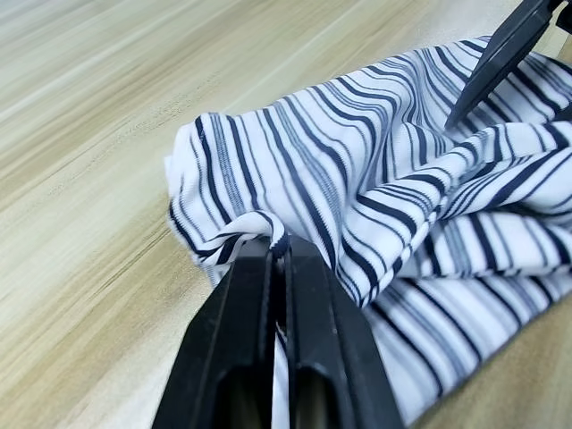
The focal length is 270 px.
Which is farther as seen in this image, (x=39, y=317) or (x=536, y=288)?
(x=39, y=317)

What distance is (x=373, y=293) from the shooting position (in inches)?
4.01

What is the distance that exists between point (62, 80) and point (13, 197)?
15.9 centimetres

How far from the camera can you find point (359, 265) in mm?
107

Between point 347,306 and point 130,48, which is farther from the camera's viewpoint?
point 130,48

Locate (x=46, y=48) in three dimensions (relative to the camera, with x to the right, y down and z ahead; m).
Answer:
(-0.299, -0.224, 0.327)

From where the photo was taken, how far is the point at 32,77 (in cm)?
28.6

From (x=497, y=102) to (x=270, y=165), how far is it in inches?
5.49

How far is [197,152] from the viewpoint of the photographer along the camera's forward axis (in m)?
0.142

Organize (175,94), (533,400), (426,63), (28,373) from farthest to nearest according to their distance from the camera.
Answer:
(175,94)
(426,63)
(28,373)
(533,400)

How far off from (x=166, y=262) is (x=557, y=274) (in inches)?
6.71

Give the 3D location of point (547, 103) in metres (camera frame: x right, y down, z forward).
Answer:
(0.147, -0.072, 0.151)

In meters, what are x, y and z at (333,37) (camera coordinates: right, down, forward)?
(0.041, -0.172, 0.242)

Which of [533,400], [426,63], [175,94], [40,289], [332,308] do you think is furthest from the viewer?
[175,94]

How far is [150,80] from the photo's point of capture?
0.799ft

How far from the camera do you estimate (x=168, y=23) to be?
30.8 cm

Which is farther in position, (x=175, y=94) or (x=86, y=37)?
(x=86, y=37)

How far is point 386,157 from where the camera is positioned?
14.3 cm

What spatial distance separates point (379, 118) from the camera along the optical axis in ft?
0.487

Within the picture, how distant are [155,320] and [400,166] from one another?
0.142 metres

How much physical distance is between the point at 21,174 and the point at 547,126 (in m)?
0.329

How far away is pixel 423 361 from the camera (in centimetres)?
9.5

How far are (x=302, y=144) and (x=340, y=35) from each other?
0.540 ft
